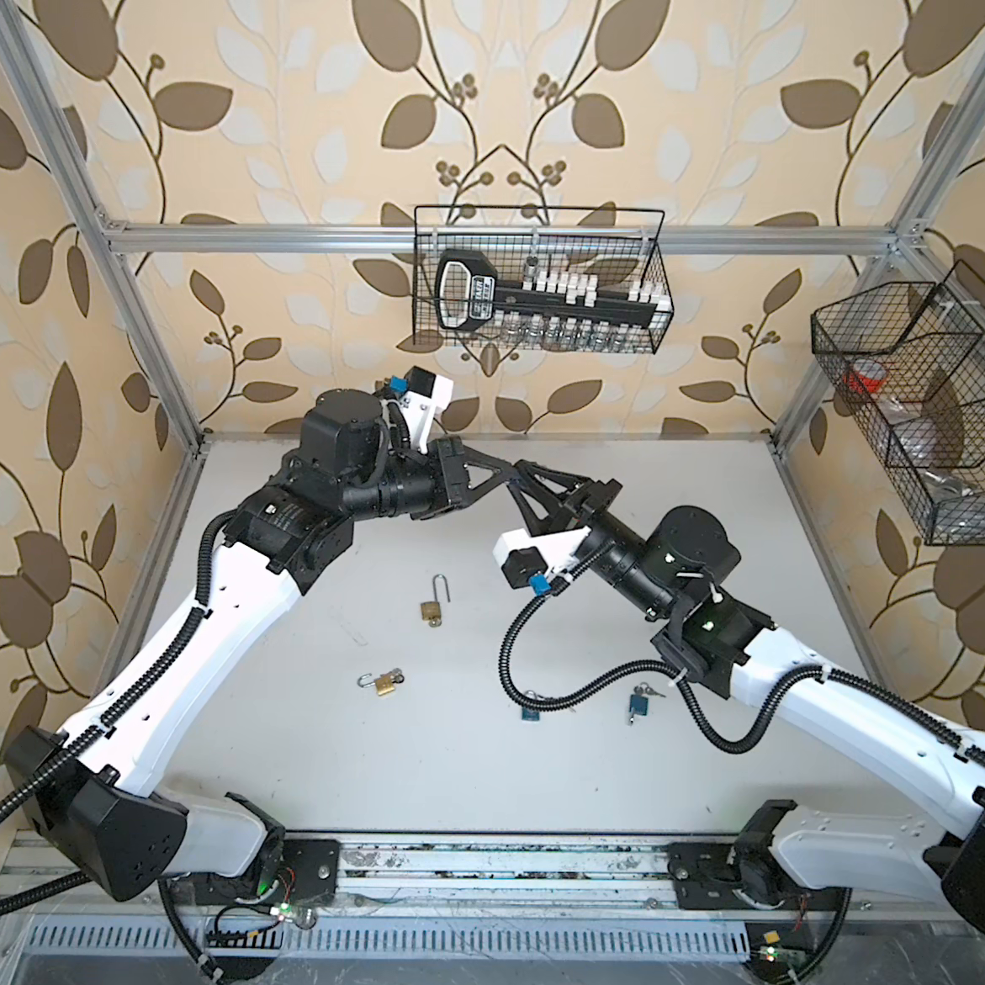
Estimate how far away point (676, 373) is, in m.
1.14
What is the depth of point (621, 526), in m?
0.61
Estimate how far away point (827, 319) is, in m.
0.87
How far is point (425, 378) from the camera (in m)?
0.62
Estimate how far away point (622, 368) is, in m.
1.14
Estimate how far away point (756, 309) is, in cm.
104.8
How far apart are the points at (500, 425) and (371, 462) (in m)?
0.74
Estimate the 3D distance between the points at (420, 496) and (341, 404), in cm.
12.0
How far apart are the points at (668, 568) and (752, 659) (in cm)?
10.3
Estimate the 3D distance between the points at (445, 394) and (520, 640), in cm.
25.1
